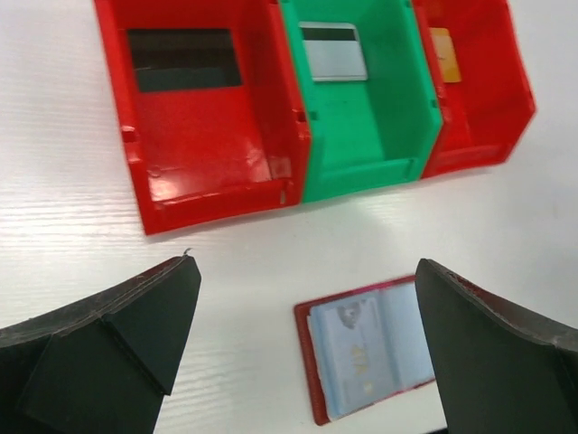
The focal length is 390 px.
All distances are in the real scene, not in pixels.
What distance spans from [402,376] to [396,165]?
0.194 m

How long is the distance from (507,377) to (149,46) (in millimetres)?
340

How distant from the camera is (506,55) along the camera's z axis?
0.373m

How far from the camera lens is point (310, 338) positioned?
334mm

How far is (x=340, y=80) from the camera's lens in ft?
1.233

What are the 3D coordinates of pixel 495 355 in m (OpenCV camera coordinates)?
(0.043, 0.029, 0.078)

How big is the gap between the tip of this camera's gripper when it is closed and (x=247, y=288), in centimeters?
18.5

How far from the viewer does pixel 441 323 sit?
4.46 inches

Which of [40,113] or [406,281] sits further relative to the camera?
[406,281]

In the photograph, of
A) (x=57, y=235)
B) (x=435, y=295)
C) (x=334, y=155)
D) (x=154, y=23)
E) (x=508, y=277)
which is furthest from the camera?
(x=508, y=277)

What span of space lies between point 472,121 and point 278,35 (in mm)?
254

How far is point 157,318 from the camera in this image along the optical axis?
0.115 m

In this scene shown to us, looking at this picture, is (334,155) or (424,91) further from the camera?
(334,155)

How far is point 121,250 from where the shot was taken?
11.77 inches

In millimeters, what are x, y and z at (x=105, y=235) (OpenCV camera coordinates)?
(-134, 14, 297)

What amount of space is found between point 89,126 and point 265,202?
144mm

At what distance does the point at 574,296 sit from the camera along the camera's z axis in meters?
0.450

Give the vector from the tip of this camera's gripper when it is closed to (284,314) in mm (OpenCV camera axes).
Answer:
(-9, 64, 183)

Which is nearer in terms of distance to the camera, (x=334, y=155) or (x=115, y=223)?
(x=115, y=223)

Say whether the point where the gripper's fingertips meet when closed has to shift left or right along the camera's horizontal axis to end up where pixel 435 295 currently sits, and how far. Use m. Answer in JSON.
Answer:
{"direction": "right", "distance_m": 0.040}

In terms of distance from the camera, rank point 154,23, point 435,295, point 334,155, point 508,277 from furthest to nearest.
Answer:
1. point 508,277
2. point 334,155
3. point 154,23
4. point 435,295

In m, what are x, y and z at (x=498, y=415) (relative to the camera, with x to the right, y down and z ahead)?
(0.043, 0.041, 0.077)

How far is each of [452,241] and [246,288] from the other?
222 millimetres

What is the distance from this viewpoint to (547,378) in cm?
5.9

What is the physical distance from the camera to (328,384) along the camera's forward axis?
1.081ft

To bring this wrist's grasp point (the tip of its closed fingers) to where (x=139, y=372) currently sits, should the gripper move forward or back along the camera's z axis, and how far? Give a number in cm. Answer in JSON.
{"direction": "back", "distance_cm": 4.4}

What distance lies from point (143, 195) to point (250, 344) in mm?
149
